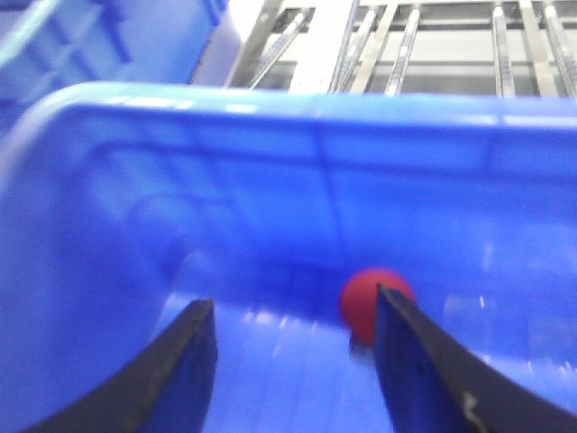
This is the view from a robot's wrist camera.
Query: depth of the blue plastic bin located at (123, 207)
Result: About 26.2 cm.
